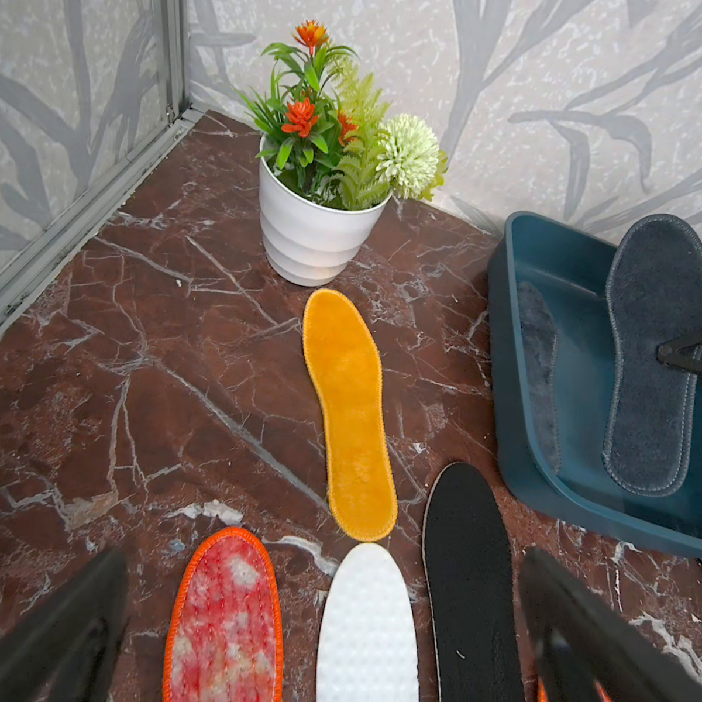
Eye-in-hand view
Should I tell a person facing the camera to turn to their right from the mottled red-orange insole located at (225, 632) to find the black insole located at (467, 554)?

no

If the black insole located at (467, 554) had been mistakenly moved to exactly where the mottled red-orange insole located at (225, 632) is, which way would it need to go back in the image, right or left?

right

